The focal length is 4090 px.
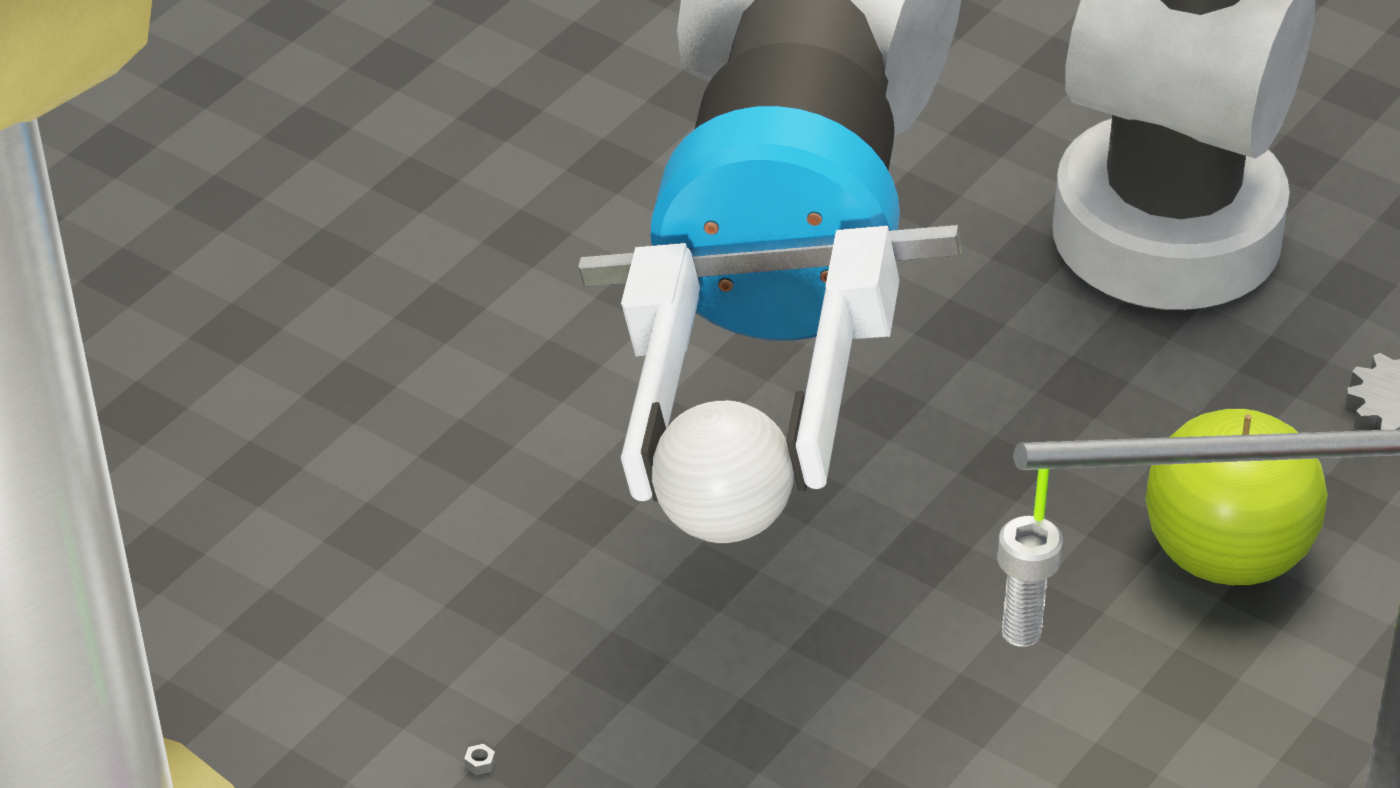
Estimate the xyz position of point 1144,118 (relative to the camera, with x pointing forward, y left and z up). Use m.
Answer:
(1.611, -0.175, 0.109)

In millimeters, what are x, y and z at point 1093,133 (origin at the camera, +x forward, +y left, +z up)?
(1680, -162, 107)

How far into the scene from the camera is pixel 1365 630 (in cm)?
152.1

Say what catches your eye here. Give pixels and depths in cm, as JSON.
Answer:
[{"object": "nut", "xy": [477, 754], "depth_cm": 146.4}, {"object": "bolt", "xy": [1027, 575], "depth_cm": 118.8}]

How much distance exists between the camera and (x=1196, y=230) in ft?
5.366

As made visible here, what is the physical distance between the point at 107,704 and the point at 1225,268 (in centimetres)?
68.6

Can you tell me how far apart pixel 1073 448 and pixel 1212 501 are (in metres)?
0.329

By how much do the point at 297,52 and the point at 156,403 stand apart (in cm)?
22.8

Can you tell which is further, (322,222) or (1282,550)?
(322,222)

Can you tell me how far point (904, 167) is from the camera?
5.633ft

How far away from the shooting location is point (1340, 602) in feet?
5.026

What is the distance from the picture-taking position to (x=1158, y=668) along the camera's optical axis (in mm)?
1505

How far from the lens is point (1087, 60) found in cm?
159.8

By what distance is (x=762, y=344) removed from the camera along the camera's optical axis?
163.3 centimetres

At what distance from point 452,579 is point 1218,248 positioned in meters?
0.340

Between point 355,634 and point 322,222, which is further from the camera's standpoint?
point 322,222

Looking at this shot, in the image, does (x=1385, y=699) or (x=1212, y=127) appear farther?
(x=1212, y=127)

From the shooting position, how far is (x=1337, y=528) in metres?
1.561
